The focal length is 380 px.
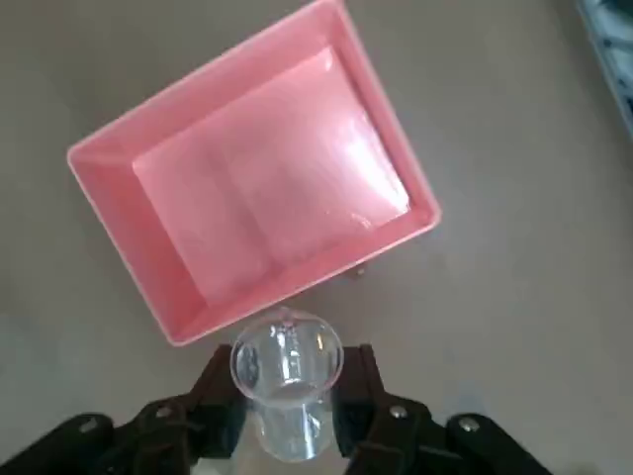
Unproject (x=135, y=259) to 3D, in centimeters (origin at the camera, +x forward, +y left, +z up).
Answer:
(42.3, 20.4, -2.0)

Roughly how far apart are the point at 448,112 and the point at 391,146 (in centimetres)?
8.5

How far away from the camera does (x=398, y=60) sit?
452mm

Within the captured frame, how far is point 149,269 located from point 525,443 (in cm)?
53.9

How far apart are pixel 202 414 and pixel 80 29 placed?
1.821 ft

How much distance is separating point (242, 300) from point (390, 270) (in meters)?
0.190

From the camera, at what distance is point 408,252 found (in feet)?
1.597

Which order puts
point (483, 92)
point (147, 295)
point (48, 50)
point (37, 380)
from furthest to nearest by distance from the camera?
1. point (37, 380)
2. point (48, 50)
3. point (483, 92)
4. point (147, 295)

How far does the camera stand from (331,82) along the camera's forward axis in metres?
0.460

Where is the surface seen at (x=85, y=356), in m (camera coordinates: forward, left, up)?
(0.550, 0.339, -0.167)

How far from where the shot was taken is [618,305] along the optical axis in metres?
0.476

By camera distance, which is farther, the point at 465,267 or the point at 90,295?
the point at 90,295

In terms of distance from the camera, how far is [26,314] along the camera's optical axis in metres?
0.547

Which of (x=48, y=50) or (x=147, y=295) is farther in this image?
(x=48, y=50)

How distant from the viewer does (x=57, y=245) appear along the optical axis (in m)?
0.526

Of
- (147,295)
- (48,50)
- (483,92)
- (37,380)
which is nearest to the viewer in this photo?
(147,295)

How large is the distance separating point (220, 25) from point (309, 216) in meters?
0.257

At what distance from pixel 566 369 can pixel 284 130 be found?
0.476 m

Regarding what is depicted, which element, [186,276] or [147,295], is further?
[186,276]

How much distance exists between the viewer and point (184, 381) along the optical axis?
0.543m

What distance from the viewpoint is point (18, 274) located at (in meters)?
0.538

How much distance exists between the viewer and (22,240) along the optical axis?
529mm

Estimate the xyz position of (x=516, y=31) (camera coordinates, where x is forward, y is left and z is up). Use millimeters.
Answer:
(436, -227, 242)
